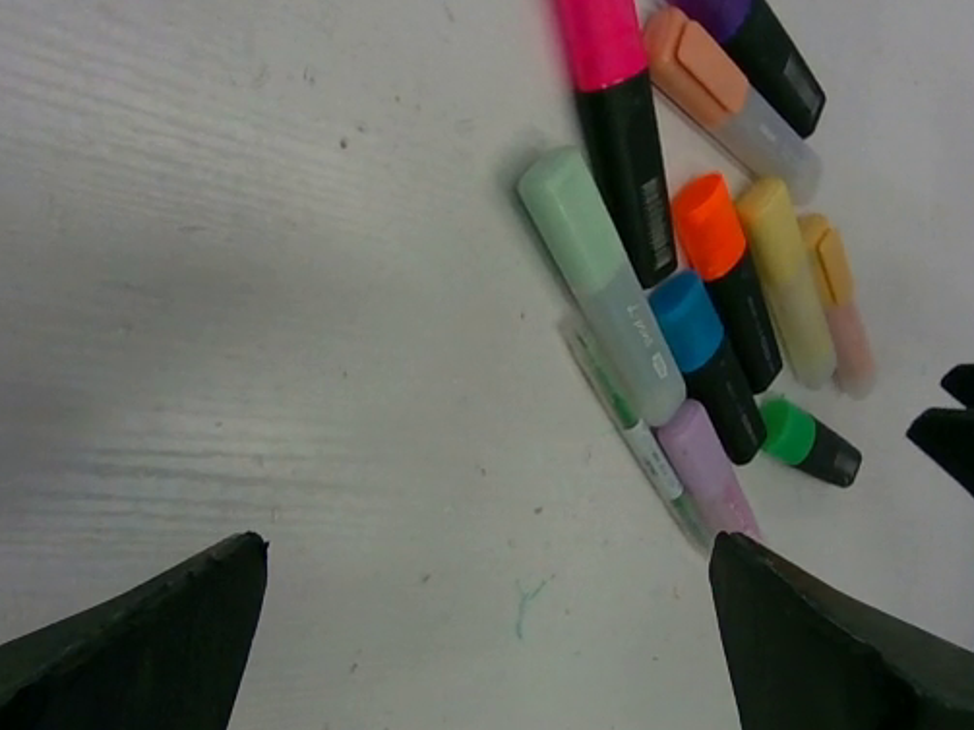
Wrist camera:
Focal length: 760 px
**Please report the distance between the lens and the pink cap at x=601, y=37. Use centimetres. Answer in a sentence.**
The z-distance from the camera to the pink cap at x=601, y=37 is 22.6 cm.

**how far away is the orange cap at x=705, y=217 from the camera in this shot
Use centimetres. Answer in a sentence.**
The z-distance from the camera to the orange cap at x=705, y=217 is 28.1 cm.

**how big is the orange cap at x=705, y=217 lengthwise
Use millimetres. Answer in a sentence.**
The estimated length of the orange cap at x=705, y=217 is 38 mm.

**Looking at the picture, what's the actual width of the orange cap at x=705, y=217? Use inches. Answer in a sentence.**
The span of the orange cap at x=705, y=217 from edge to edge is 0.9 in.

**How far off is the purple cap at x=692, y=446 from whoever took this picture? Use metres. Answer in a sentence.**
From the viewpoint of this photo, the purple cap at x=692, y=446 is 0.305 m away.

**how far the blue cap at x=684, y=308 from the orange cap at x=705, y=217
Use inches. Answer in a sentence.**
Measured point to point, the blue cap at x=684, y=308 and the orange cap at x=705, y=217 are 1.4 in apart.

